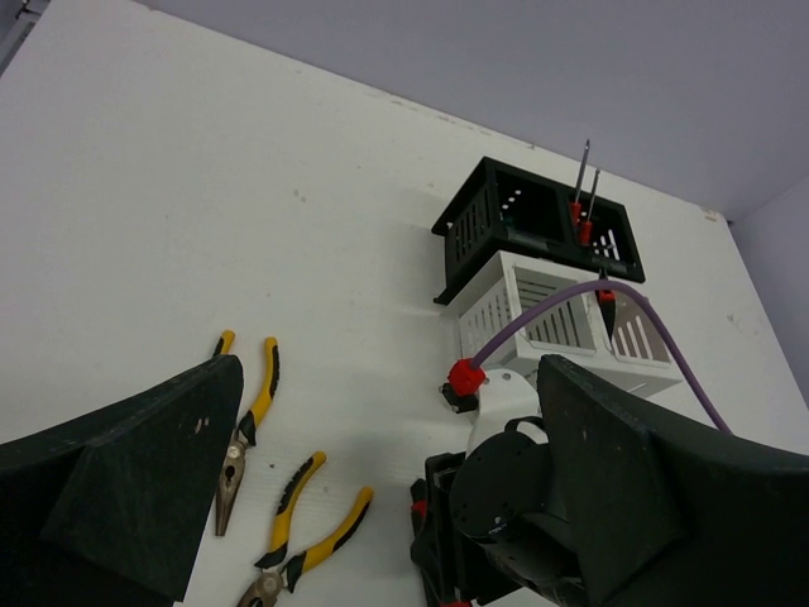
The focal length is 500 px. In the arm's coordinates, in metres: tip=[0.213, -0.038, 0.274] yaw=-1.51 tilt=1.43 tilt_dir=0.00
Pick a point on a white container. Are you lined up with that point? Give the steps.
White container: pixel (636, 363)
Spot straight below the gripper: (259, 509)
Error right in the picture ≈ 0.294 m
Error up in the picture ≈ 0.119 m
Picture right, in the arm's axes = (cos(yaw), sin(yaw)) = (cos(-1.51), sin(-1.51)) = (0.061, -0.998)
Picture up, in the arm's axes = (-sin(yaw), cos(yaw)) = (0.998, 0.061)
Move = error right × picture right + error up × picture up = 0.294 × (0.061, -0.998) + 0.119 × (0.998, 0.061) = (0.137, -0.286) m
New position = tip + move = (0.213, -0.038) + (0.137, -0.286) = (0.350, -0.324) m
Length of the move = √(0.137² + (-0.286)²) = 0.317 m
Lined up (within 0.02 m)? 0.317 ≥ 0.02, so no
